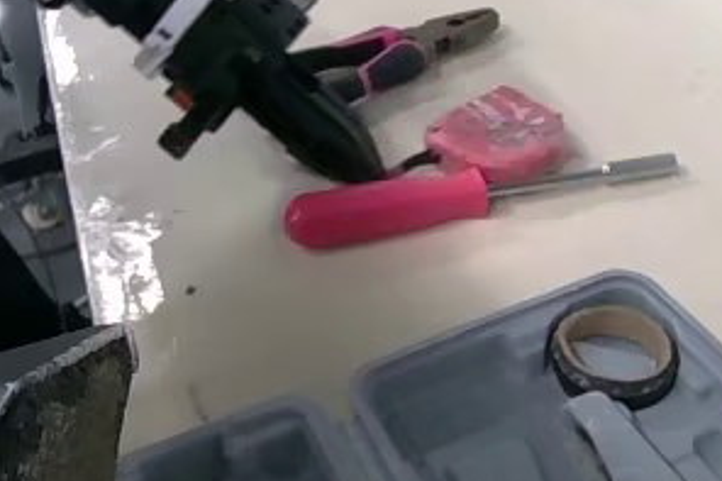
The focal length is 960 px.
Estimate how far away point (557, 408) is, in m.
0.314
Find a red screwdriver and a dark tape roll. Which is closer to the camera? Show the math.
Red screwdriver: at (354, 213), depth ~ 39.8 cm
Dark tape roll: at (625, 323), depth ~ 33.3 cm
Comparison: 33.3 < 39.8
Closer to the camera: dark tape roll
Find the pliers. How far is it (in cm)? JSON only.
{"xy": [381, 59], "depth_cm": 48.9}
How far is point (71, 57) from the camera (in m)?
0.571
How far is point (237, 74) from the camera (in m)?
0.408
